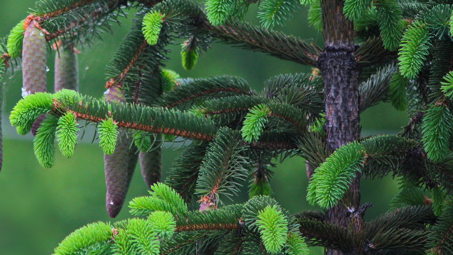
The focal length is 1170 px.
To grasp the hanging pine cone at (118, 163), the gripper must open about 28 millimetres.
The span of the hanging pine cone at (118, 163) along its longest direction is 127 millimetres.
